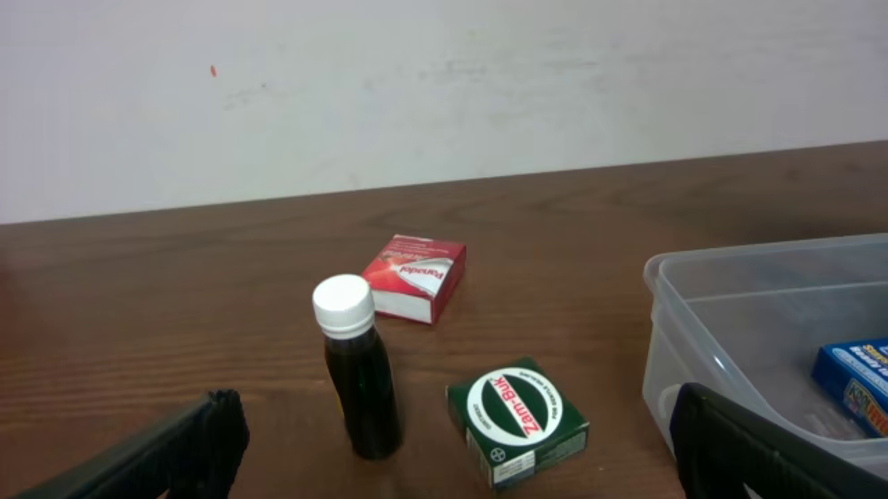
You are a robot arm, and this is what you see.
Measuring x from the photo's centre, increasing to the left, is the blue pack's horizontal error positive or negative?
Negative
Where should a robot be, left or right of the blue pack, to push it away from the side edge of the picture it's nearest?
Right
